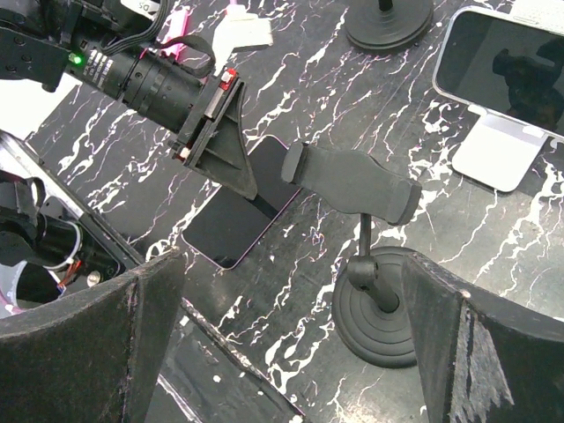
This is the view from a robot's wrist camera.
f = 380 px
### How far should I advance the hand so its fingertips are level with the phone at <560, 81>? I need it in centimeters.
18 centimeters

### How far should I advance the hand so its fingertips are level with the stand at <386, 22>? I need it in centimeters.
40 centimeters

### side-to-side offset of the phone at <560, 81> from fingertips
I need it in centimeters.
20 centimeters right

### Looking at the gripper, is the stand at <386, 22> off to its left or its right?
right

